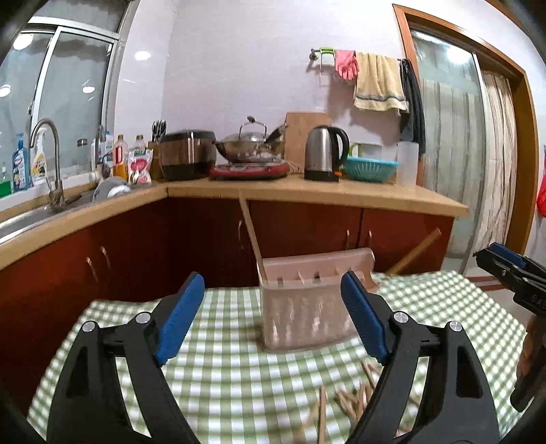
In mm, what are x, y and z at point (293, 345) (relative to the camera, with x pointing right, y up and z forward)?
(31, -190, 280)

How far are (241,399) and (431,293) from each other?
1.544ft

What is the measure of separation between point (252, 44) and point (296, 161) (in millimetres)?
852

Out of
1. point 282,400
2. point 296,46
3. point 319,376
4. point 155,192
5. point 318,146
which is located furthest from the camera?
point 296,46

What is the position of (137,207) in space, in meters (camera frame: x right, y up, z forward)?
(-0.463, 0.045, 0.610)

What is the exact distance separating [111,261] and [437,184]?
1.881m

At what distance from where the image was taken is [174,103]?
121.9 centimetres

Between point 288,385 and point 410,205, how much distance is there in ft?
1.899

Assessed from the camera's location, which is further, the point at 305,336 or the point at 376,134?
the point at 376,134

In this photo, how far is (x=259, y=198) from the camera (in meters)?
0.661

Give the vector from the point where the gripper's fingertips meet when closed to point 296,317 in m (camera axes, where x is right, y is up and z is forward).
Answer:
(0.030, -0.094, 0.129)

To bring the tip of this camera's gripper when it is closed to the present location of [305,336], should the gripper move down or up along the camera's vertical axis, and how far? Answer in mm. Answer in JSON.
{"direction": "down", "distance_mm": 136}

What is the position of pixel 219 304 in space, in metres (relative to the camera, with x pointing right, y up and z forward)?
(-0.113, -0.174, 0.406)

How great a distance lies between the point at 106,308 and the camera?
1.070ft

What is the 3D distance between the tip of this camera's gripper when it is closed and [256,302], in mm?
323

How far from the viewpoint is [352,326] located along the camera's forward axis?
0.291m

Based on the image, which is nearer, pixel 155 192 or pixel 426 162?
pixel 155 192

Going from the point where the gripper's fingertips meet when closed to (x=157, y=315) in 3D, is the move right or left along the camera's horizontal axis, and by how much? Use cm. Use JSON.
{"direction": "left", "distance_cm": 5.1}

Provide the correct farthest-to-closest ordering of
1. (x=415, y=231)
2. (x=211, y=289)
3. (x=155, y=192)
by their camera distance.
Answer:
(x=155, y=192) > (x=415, y=231) > (x=211, y=289)

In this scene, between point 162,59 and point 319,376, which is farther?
point 162,59

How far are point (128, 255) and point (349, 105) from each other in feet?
4.085

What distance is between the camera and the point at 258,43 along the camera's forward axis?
97.7cm

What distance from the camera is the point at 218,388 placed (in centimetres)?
21.6

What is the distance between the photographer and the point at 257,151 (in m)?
0.820

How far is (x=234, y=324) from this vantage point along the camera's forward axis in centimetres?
34.9

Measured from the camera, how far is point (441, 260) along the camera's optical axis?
58.2cm

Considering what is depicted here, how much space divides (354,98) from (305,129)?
32.6cm
